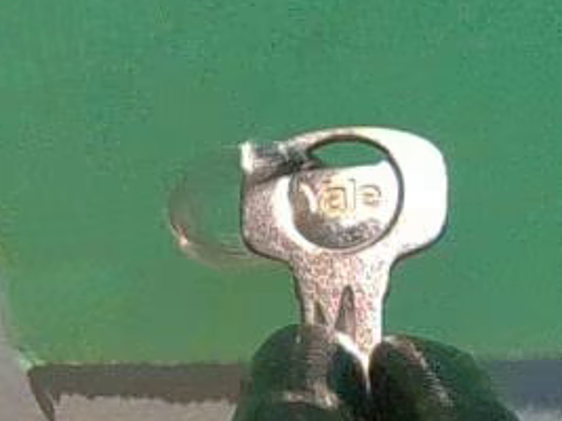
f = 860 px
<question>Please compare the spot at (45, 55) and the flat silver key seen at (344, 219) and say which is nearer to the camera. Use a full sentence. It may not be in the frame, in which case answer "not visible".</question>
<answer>The spot at (45, 55) and the flat silver key seen at (344, 219) differ in depth, and the closer of them is the flat silver key seen at (344, 219).</answer>
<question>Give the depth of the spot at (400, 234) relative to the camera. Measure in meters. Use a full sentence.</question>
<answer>The camera depth at the spot at (400, 234) is 0.117 m.</answer>
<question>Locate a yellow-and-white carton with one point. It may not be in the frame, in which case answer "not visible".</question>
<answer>not visible</answer>
